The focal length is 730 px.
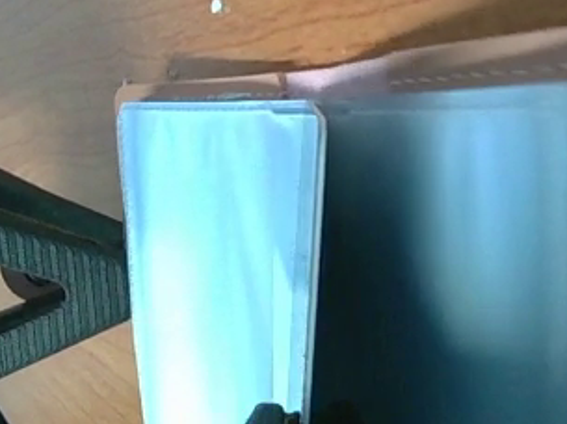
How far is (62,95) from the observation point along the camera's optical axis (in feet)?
0.848

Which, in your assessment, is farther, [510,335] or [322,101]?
[322,101]

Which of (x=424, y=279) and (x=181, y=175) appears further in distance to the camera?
(x=181, y=175)

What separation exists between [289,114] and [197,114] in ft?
0.089

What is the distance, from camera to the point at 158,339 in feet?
0.511

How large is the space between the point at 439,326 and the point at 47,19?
218 mm

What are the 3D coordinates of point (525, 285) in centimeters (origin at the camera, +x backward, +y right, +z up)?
(-8.7, 2.9, -0.9)

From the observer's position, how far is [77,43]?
239mm

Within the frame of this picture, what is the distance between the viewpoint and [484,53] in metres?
0.092

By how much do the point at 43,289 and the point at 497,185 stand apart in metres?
0.127

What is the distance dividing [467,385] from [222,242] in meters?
0.056

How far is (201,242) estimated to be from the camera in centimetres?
14.1

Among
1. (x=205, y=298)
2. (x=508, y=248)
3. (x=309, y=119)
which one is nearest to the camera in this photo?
(x=508, y=248)

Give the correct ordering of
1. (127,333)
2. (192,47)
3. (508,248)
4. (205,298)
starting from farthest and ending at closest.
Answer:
(127,333) → (192,47) → (205,298) → (508,248)

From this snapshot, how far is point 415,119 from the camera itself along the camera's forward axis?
100mm

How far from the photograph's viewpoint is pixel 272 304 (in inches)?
4.90

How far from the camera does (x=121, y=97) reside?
0.207m

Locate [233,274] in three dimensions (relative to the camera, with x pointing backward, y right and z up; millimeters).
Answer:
(-134, -9, -11)

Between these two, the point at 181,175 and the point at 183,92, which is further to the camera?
the point at 183,92

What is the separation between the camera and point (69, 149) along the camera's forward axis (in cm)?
25.6

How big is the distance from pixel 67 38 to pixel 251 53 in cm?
12.6

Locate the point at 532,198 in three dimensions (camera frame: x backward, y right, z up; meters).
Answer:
(-0.085, 0.029, 0.002)

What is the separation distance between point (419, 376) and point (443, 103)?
3.8cm
